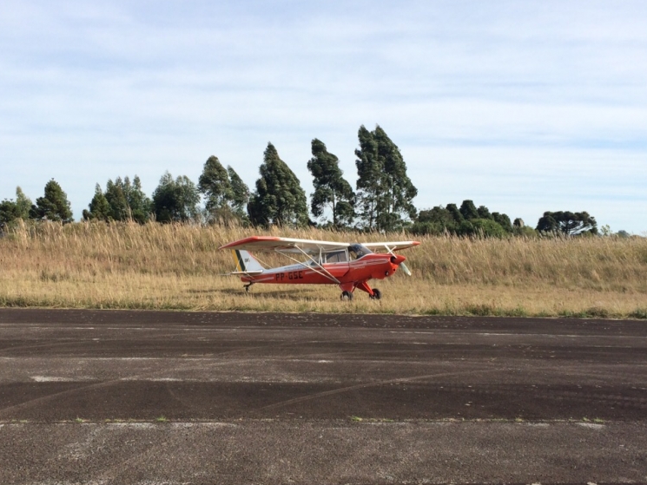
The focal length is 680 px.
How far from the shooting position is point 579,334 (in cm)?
1360

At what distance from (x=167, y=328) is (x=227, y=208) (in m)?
42.3

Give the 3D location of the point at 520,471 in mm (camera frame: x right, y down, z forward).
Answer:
(1465, 1705, 5057)

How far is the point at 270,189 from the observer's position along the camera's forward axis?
1819 inches

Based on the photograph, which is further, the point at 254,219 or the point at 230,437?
the point at 254,219

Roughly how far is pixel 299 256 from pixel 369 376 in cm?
1473

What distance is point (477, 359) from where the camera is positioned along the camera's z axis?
10080 mm

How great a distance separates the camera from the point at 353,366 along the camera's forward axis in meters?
9.23

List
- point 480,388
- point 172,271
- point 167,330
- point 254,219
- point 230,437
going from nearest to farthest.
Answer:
point 230,437, point 480,388, point 167,330, point 172,271, point 254,219

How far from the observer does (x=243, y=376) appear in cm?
831

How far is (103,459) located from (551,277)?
25.5 meters

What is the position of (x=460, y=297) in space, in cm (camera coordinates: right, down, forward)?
(442, 177, 2198)

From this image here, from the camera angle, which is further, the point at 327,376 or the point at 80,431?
the point at 327,376

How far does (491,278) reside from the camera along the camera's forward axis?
91.1 feet

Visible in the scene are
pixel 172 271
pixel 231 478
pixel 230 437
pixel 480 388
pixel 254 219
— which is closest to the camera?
pixel 231 478

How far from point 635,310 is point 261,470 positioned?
15.6 meters

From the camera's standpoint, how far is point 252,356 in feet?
32.6

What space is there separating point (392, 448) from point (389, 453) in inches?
5.7

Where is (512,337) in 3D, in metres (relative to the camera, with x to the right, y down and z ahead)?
(3.54, 1.79, 12.74)

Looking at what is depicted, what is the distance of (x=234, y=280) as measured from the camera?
2566 centimetres

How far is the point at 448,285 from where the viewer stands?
26.7 metres

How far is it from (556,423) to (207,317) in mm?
9811
